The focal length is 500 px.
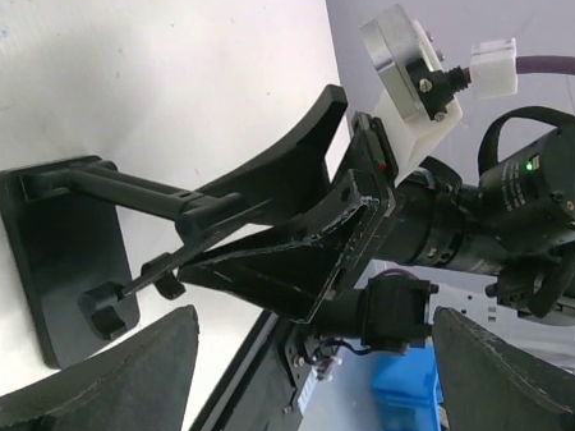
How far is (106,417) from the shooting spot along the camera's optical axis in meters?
0.086

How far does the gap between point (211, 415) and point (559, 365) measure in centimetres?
35.9

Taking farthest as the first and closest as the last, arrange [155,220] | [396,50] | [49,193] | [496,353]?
[155,220] → [49,193] → [396,50] → [496,353]

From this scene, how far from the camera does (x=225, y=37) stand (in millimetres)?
457

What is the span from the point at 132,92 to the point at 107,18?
0.046 meters

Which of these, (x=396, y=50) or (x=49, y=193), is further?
(x=49, y=193)

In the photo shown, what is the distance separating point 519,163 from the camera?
25.3 cm

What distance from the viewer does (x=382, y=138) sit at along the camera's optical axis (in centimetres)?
22.6

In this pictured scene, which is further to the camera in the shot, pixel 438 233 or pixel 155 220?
pixel 155 220

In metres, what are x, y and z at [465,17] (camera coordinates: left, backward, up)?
(-0.235, -0.667, 0.260)

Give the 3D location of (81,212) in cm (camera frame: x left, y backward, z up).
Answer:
(11.9, -29.8, 0.1)

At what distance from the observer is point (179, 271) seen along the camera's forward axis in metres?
0.260

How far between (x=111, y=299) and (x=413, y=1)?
1.875 feet

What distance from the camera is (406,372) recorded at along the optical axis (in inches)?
33.37

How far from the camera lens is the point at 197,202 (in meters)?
0.240

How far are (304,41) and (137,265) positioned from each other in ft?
1.249

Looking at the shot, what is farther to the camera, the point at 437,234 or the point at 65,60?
the point at 65,60

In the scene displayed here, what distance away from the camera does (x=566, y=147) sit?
24.3 cm

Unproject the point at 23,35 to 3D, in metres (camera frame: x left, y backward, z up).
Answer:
(0.138, -0.280, 0.094)

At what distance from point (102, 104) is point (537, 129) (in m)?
0.607

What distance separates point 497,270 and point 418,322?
249 mm

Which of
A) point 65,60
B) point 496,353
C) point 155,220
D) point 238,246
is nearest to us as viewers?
point 496,353

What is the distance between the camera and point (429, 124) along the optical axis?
206 millimetres
